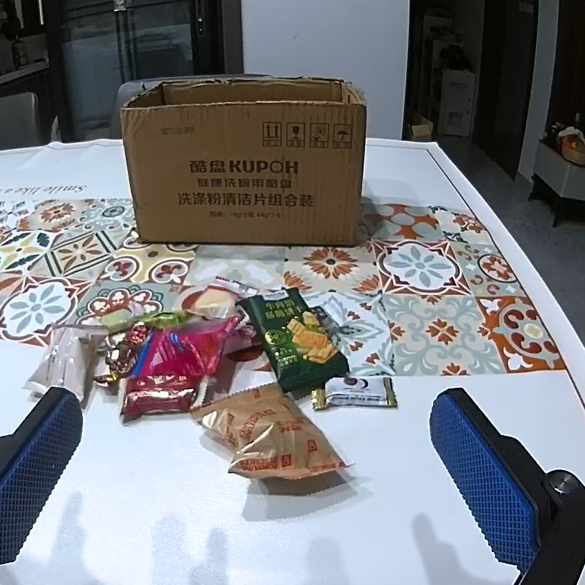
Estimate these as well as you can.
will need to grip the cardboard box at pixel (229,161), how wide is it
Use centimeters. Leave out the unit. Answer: 23
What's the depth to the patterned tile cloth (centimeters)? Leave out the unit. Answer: 36
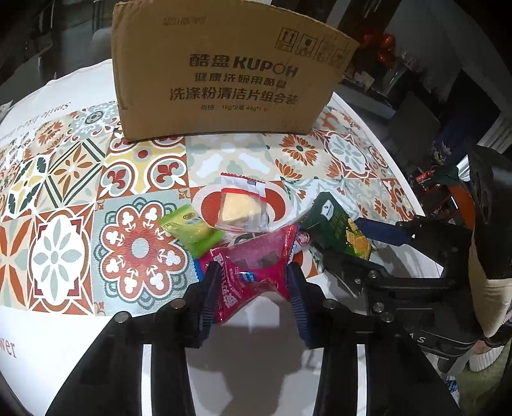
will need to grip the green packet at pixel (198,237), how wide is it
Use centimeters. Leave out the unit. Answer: 2
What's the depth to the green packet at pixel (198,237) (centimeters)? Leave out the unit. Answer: 13
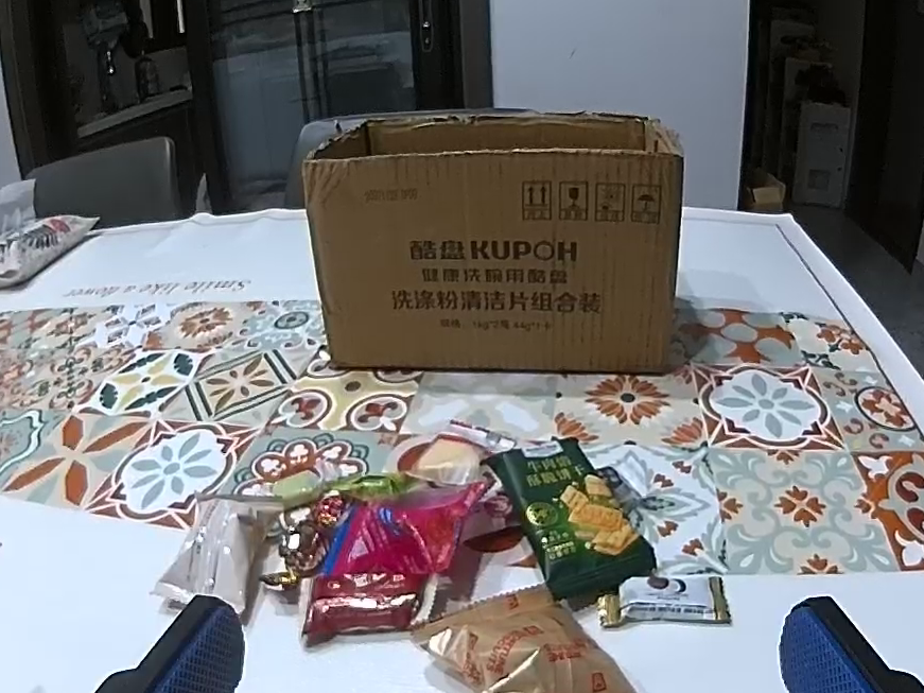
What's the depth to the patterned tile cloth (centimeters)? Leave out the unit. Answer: 36
